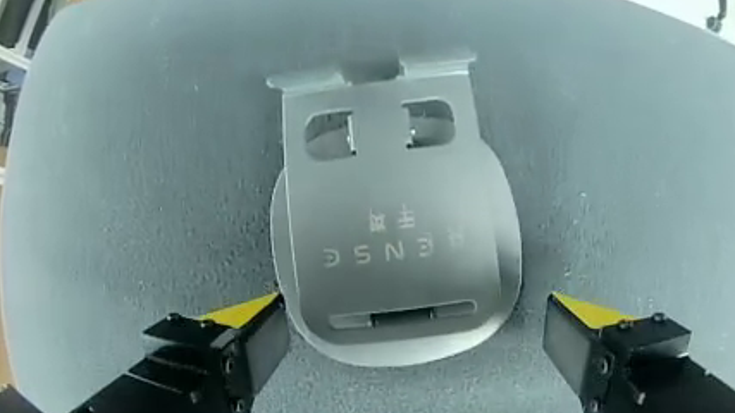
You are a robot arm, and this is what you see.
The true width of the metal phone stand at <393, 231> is 9 cm.
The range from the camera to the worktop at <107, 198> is 12 cm.
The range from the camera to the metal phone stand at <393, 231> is 10 cm.
